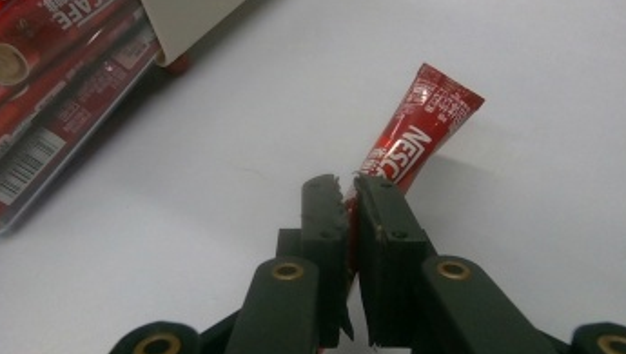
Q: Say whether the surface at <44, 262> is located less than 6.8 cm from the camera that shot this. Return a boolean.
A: false
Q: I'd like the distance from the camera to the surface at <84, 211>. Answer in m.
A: Estimated at 0.169 m.
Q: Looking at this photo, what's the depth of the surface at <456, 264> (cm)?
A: 7.2 cm from the camera.
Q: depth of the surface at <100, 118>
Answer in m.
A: Looks like 0.180 m.
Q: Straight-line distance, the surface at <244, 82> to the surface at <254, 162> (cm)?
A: Somewhere around 5.9 cm.
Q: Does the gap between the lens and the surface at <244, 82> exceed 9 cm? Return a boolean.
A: true
